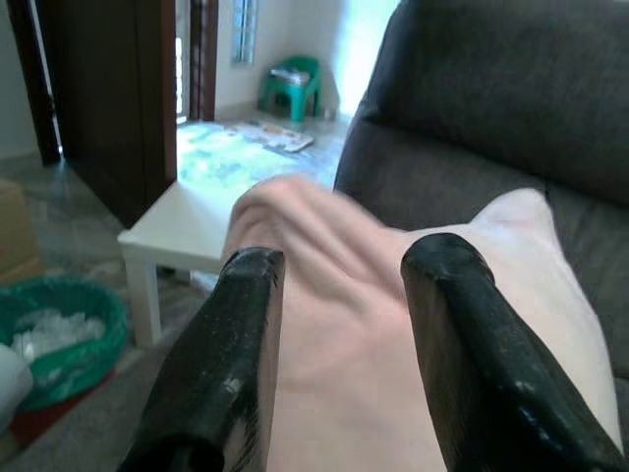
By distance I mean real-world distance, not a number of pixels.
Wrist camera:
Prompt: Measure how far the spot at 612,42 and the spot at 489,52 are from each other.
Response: Approx. 0.124 meters

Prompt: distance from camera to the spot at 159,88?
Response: Approx. 1.000 meters

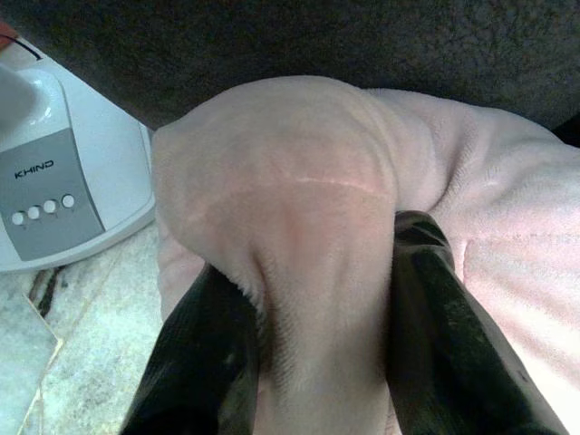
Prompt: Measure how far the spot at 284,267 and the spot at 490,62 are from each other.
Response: Approx. 0.095 meters

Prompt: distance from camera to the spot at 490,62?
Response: Approx. 0.109 meters

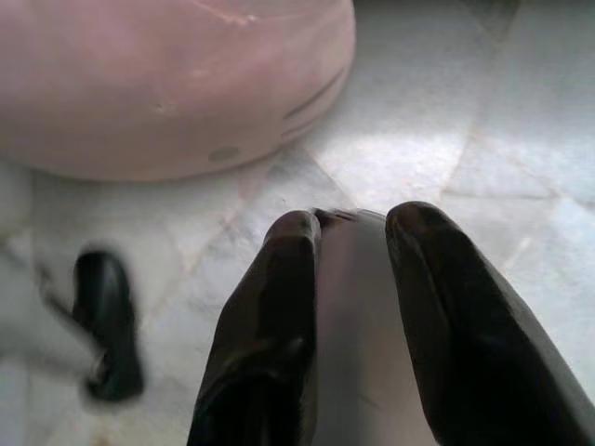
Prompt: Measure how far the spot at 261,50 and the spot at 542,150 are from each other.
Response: Approx. 0.430 meters

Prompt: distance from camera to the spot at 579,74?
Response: Approx. 0.502 meters

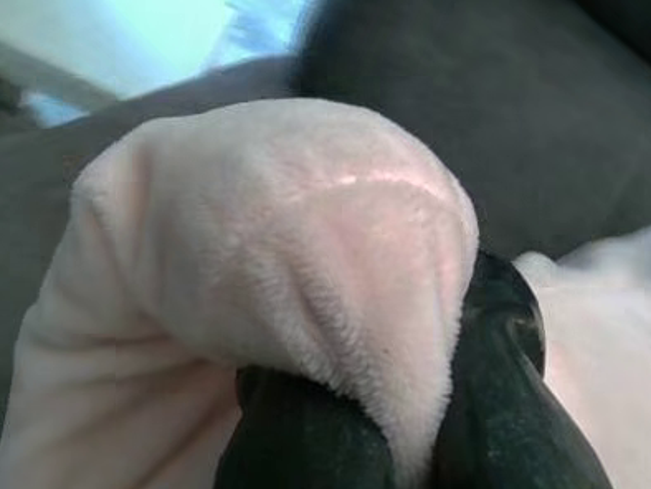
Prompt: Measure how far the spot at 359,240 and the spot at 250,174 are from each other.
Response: Approx. 0.013 meters

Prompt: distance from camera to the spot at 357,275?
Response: Approx. 0.060 meters

